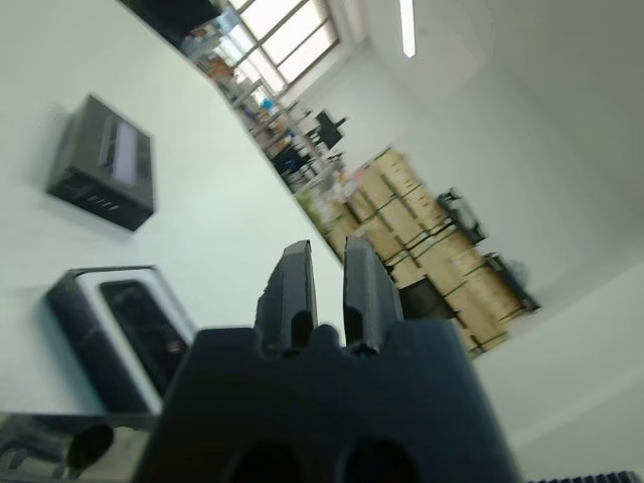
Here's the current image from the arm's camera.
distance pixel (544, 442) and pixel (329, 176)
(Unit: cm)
About 269.0 cm.
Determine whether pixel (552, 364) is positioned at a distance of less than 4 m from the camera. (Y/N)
Y.
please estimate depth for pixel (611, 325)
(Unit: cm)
About 211.6 cm.
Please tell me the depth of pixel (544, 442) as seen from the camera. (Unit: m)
About 2.133 m.
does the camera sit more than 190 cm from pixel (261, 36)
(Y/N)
Y.
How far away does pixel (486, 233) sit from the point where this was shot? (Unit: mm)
About 2846 mm.
